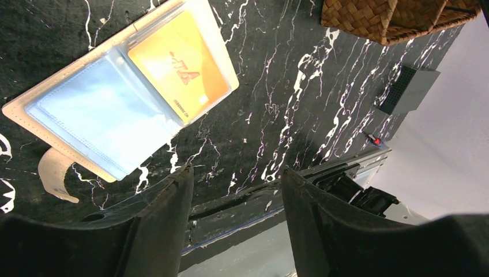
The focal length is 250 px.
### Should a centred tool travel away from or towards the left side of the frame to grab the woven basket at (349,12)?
Away from

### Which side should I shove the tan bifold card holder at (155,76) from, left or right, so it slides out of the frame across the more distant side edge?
Left

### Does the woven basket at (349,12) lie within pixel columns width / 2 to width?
Yes

